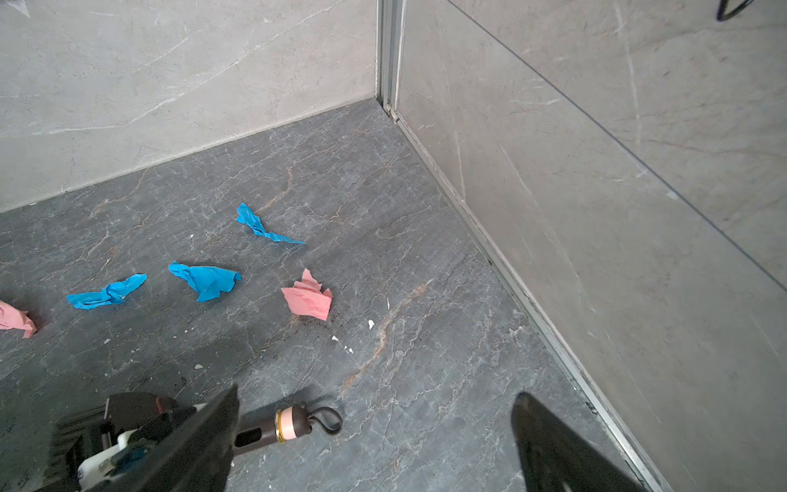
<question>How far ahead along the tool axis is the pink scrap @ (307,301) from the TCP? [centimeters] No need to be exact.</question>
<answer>~21 cm</answer>
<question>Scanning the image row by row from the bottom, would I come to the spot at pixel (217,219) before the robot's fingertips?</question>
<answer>No</answer>
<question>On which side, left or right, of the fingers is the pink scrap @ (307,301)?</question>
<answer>Left</answer>
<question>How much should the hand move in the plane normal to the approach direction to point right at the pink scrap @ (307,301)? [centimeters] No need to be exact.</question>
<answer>Left: 8 cm and down: 12 cm</answer>
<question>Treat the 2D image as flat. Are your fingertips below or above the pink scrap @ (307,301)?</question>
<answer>Below</answer>
